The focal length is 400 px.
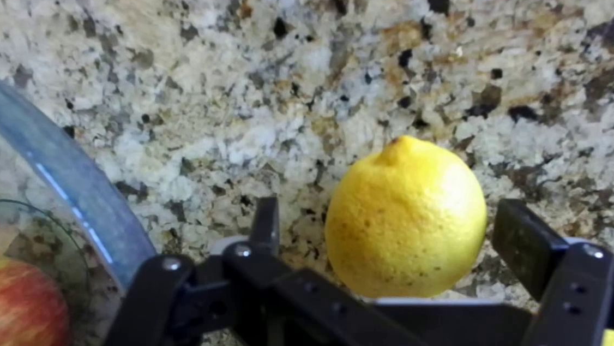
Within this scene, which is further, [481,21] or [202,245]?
[202,245]

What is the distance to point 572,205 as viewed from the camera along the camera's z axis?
184 millimetres

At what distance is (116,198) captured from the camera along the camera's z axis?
134mm

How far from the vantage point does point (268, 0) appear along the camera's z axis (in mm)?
184

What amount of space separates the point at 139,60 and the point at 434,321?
181 millimetres

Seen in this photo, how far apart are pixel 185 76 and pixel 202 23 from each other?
0.087 ft

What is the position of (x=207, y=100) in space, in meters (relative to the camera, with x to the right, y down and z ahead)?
(-0.049, -0.036, 0.200)

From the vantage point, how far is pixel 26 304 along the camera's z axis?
0.20 metres

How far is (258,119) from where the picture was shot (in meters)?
0.20

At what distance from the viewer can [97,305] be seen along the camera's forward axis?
0.24 meters

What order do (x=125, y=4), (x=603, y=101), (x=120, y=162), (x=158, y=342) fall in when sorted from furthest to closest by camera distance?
(x=120, y=162), (x=125, y=4), (x=603, y=101), (x=158, y=342)

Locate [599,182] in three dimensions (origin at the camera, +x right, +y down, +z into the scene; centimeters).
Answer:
(13.3, 0.4, 17.9)

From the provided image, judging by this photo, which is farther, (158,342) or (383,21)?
(383,21)

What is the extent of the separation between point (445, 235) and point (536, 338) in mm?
65

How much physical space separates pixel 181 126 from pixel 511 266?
0.16 metres

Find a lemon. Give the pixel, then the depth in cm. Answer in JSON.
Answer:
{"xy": [406, 218], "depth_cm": 13.9}

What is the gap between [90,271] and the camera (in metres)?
0.23

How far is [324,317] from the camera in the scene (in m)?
0.08
